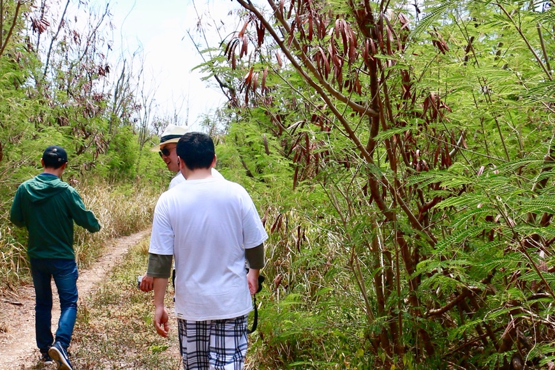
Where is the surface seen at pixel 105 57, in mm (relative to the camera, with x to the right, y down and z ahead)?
(-3652, -2697, 14613)

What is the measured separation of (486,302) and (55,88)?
9.82m

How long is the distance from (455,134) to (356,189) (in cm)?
78

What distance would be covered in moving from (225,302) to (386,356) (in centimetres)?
130

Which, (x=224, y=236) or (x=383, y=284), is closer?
(x=224, y=236)

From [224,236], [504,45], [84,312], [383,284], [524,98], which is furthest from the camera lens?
[84,312]

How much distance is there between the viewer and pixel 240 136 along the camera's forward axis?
7.47 metres

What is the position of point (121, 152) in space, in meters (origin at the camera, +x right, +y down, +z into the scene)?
(-3.97, -0.83, 17.56)

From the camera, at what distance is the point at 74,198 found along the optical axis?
634 cm

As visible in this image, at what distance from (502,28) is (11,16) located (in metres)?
7.53

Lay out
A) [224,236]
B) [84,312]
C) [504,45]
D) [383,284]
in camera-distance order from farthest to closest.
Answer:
[84,312] → [383,284] → [224,236] → [504,45]

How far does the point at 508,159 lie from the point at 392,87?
1.31 meters

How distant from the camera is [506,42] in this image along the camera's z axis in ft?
11.8

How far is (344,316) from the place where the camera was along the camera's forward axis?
5278 mm

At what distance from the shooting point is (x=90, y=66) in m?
14.0

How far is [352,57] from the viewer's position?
13.7ft

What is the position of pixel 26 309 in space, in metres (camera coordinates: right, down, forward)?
(-3.04, 1.51, 8.29)

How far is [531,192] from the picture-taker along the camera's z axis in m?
3.01

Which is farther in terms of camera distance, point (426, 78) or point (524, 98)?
point (426, 78)

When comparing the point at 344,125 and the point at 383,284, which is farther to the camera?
the point at 383,284

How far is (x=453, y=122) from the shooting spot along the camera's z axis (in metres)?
4.23

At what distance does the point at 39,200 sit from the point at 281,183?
2230 millimetres

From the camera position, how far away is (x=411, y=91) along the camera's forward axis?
451 centimetres
